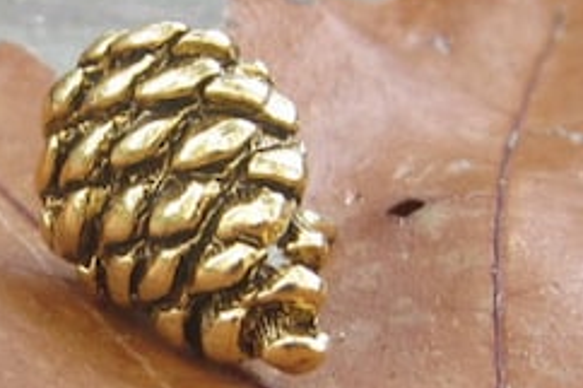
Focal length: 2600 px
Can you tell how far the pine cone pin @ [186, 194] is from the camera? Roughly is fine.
13 centimeters
